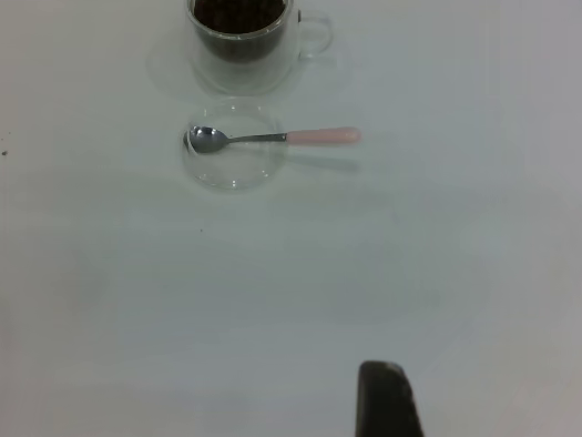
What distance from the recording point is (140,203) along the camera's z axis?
53.7 cm

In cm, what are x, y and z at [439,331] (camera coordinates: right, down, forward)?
(10.6, 8.1, 49.0)

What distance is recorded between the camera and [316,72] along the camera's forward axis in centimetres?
60.6

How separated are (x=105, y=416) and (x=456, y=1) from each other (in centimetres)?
48.2

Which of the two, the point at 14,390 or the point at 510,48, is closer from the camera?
the point at 14,390

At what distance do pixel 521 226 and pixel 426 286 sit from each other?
93 mm

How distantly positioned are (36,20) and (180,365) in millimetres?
367

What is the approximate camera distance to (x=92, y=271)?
50.7 centimetres

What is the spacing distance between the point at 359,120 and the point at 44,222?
0.895 ft

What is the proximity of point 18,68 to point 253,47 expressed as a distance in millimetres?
222

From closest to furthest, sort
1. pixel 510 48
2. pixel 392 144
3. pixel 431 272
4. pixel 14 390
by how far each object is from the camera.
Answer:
pixel 14 390 → pixel 431 272 → pixel 392 144 → pixel 510 48

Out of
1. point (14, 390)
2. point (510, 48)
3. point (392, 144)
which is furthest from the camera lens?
point (510, 48)

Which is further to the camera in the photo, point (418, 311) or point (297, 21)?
point (297, 21)

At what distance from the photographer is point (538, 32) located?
0.633 m

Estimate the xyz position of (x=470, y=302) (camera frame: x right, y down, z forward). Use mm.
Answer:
(131, 61, 502)

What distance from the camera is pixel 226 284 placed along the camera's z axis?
504 millimetres

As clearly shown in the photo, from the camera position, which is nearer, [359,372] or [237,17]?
[359,372]

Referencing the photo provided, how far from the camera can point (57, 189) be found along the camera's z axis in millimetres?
542

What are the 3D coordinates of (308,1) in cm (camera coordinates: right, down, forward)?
(1.7, -20.7, 64.8)

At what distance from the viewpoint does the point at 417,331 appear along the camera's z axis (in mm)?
490

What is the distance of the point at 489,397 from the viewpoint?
0.468 m

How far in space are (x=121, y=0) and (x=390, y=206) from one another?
33.1 centimetres

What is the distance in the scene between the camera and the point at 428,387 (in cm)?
47.0
